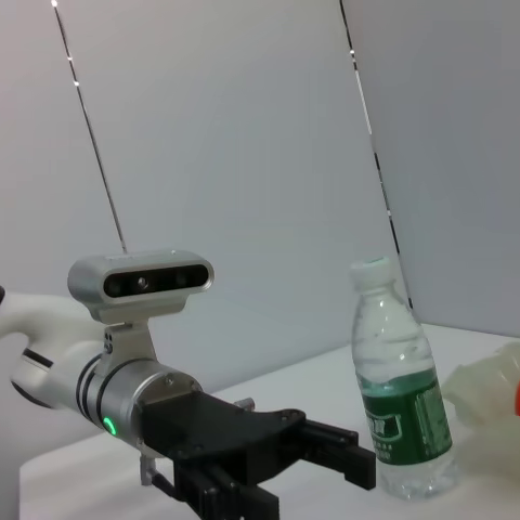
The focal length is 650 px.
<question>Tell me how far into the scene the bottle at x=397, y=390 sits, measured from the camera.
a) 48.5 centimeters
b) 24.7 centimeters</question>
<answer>a) 48.5 centimeters</answer>
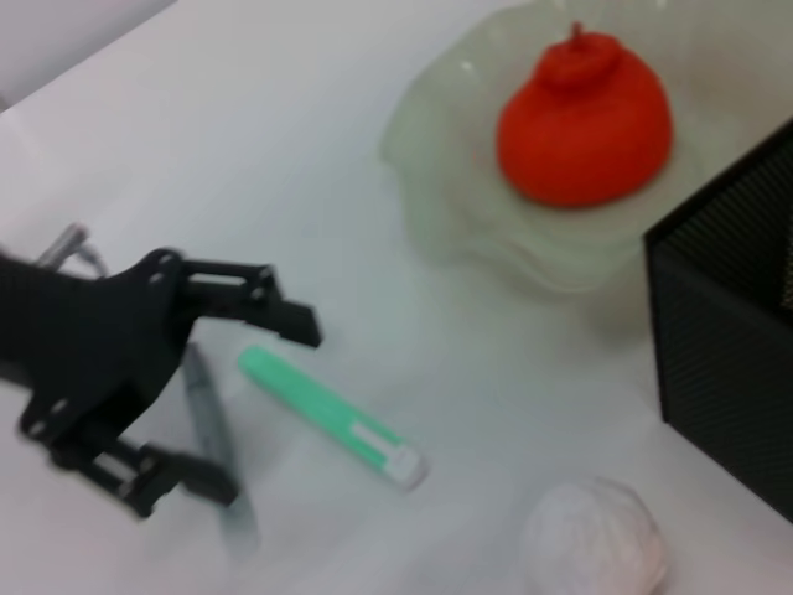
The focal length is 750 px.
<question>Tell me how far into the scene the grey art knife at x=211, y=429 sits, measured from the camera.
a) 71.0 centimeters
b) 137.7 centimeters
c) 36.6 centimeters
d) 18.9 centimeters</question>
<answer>c) 36.6 centimeters</answer>
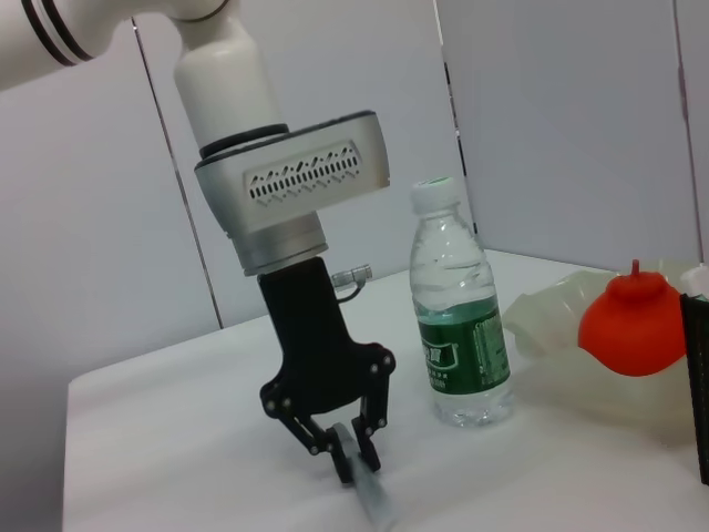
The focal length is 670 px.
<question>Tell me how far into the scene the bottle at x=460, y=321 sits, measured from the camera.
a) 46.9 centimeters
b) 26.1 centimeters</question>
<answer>a) 46.9 centimeters</answer>
